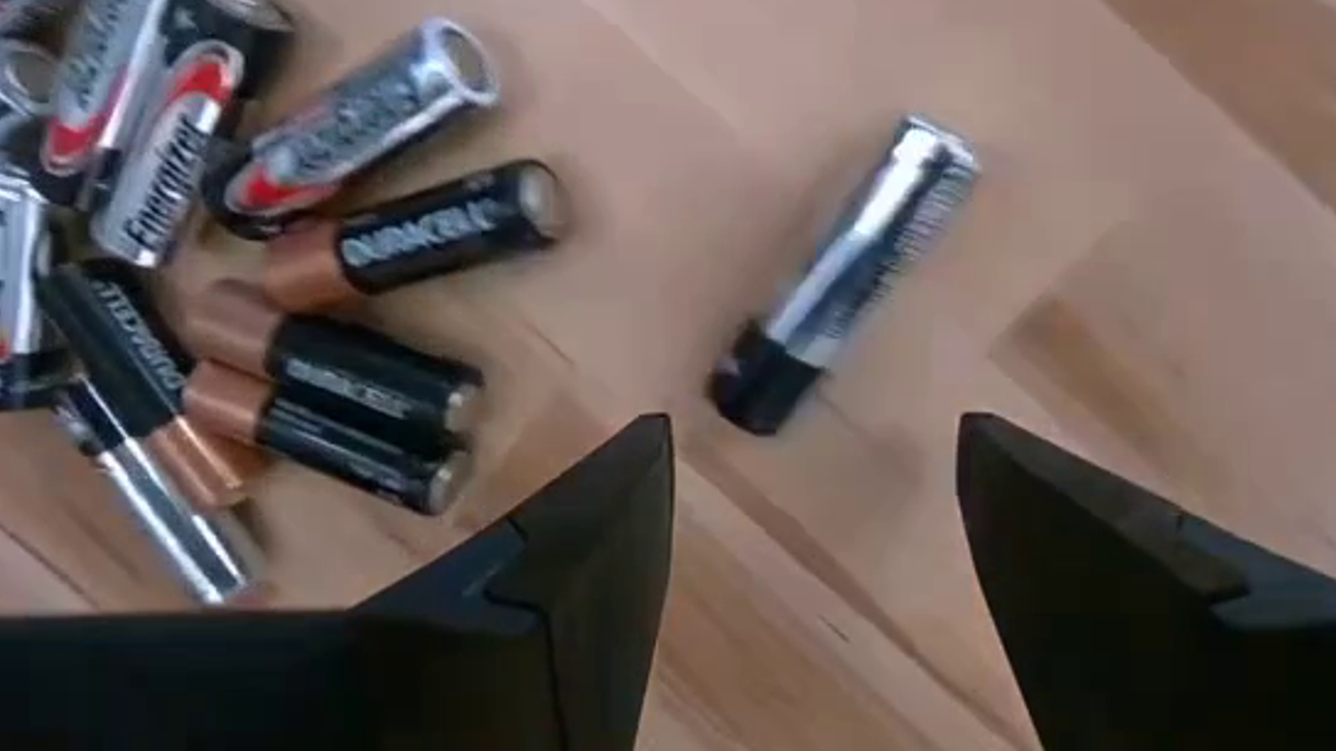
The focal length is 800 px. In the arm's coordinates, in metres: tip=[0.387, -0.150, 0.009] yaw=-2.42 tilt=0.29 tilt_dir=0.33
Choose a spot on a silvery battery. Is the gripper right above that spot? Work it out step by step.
Silvery battery: pixel (111, 62)
Spot straight below the gripper: (842, 409)
Offset right in the picture ~ -0.112 m
Offset up in the picture ~ 0.052 m
Picture right, in the arm's axes = (cos(yaw), sin(yaw)) = (cos(-2.42), sin(-2.42)) = (-0.751, -0.661)
Picture up, in the arm's axes = (-sin(yaw), cos(yaw)) = (0.661, -0.751)
Move = offset right * picture right + offset up * picture up = -0.112 * (-0.751, -0.661) + 0.052 * (0.661, -0.751) = (0.118, 0.035) m
Target = tip + move = (0.387, -0.150) + (0.118, 0.035) = (0.505, -0.115) m
Length of the move = sqrt(0.118**2 + 0.035**2) = 0.123 m
Lined up (within 0.02 m)? 0.123 >= 0.02, so no
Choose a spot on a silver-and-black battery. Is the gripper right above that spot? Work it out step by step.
Silver-and-black battery: pixel (18, 359)
Spot straight below the gripper: (842, 409)
Offset right in the picture ~ -0.146 m
Offset up in the picture ~ 0.001 m
Picture right, in the arm's axes = (cos(yaw), sin(yaw)) = (cos(-2.42), sin(-2.42)) = (-0.751, -0.661)
Picture up, in the arm's axes = (-sin(yaw), cos(yaw)) = (0.661, -0.751)
Move = offset right * picture right + offset up * picture up = -0.146 * (-0.751, -0.661) + 0.001 * (0.661, -0.751) = (0.110, 0.096) m
Target = tip + move = (0.387, -0.150) + (0.110, 0.096) = (0.497, -0.054) m
Length of the move = sqrt(0.110**2 + 0.096**2) = 0.146 m
Lined up (within 0.02 m)? 0.146 >= 0.02, so no
